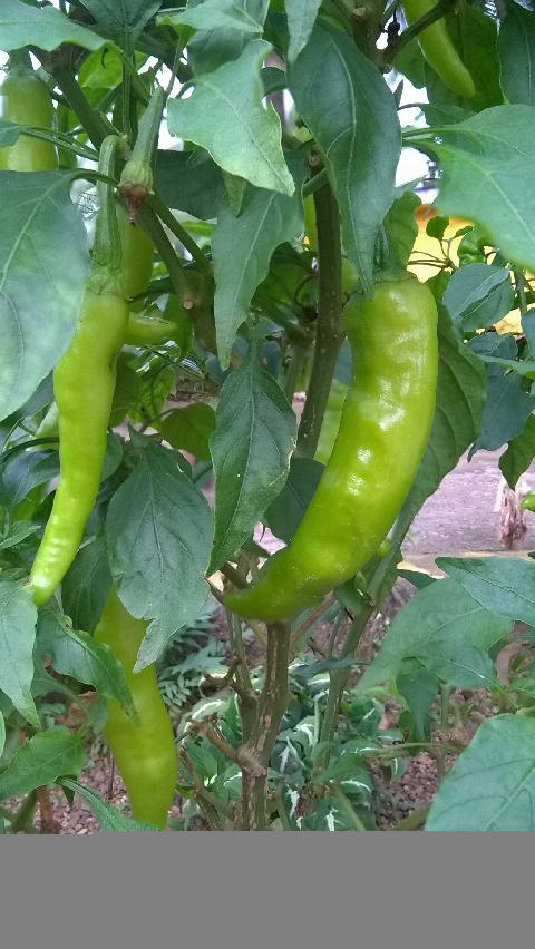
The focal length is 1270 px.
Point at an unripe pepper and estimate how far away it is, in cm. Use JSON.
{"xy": [84, 397], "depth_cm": 44.7}
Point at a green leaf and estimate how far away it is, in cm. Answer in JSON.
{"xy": [350, 134], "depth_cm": 37.5}
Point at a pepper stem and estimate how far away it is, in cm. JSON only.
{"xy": [107, 208], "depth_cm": 42.5}
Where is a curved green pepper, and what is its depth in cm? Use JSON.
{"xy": [362, 451], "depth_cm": 45.6}
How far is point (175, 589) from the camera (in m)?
0.478
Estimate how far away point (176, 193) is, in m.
0.461
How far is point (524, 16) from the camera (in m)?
0.451
